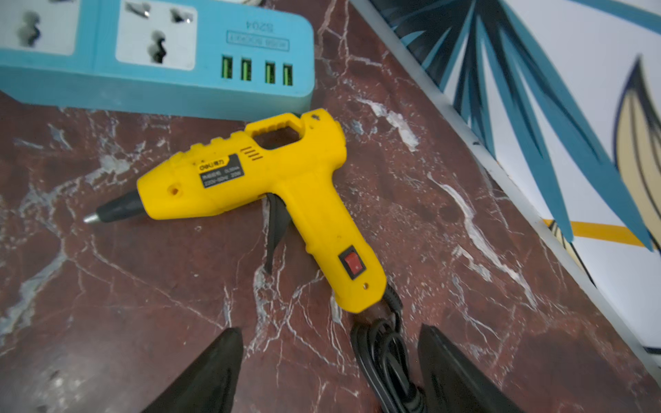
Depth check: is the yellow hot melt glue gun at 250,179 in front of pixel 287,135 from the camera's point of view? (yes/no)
yes
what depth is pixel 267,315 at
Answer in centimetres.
~13.7 centimetres
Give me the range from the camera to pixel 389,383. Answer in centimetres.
~12.8 centimetres
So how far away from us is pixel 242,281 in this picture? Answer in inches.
~5.4 inches
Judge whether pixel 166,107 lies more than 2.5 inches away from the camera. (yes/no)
yes
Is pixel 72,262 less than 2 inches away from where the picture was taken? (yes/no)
no
